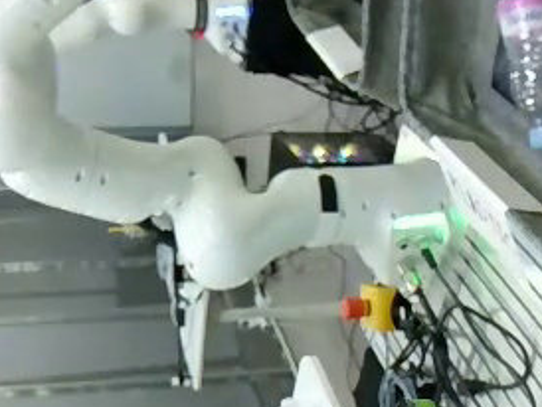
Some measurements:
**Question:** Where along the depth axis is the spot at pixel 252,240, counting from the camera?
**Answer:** roughly 0.894 meters

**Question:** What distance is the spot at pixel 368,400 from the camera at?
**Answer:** roughly 1.281 meters

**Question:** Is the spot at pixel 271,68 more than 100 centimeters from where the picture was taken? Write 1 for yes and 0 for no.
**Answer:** 1

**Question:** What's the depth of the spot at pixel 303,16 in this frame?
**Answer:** roughly 0.976 meters

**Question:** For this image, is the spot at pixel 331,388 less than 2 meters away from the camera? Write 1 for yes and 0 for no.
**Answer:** 1

